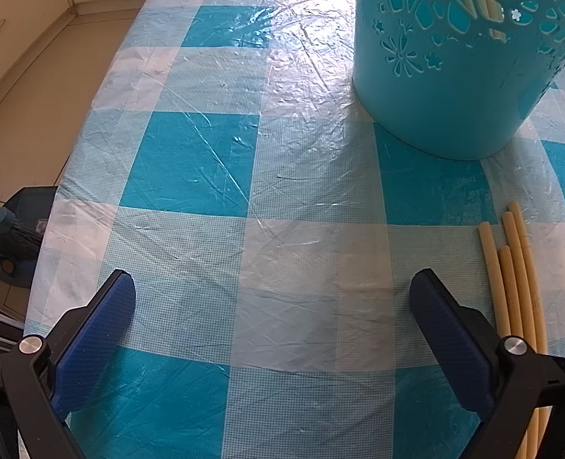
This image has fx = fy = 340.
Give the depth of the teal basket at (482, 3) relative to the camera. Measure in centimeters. approximately 7.3 cm
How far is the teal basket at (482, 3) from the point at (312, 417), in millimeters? approximately 142 mm
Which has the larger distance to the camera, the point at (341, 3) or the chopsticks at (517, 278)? the point at (341, 3)
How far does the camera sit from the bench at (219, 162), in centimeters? approximately 14.4 cm
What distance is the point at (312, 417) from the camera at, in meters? approximately 0.100 m
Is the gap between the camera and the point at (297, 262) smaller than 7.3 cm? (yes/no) no
